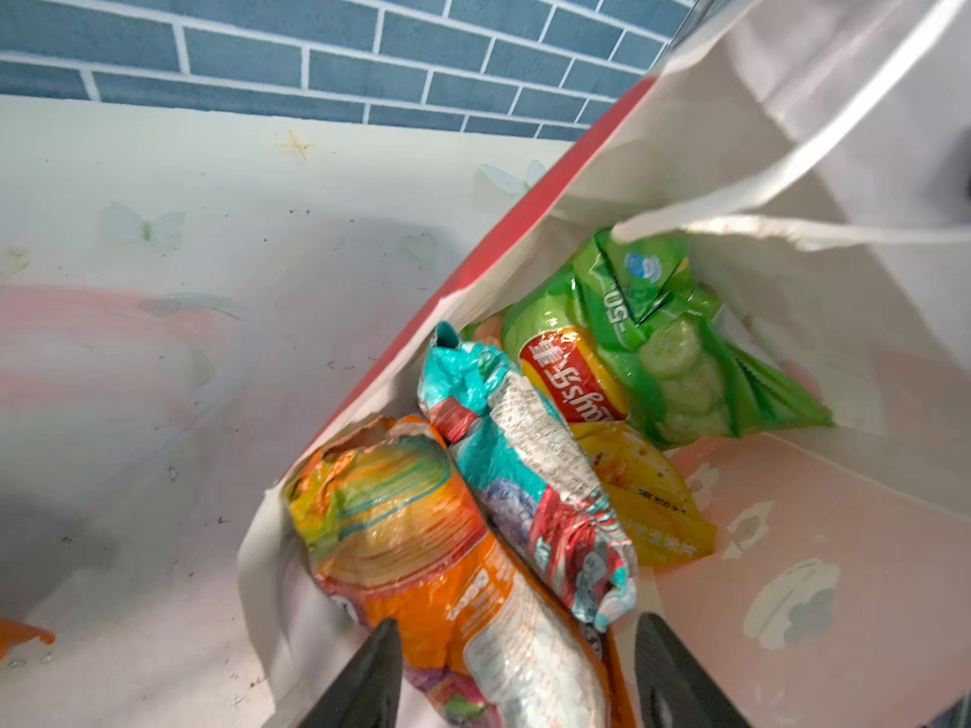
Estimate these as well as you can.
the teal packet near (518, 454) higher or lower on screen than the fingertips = higher
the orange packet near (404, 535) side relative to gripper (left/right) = left
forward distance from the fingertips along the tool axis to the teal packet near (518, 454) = 63 millimetres
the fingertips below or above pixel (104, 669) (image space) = above
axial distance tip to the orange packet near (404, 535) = 27 millimetres
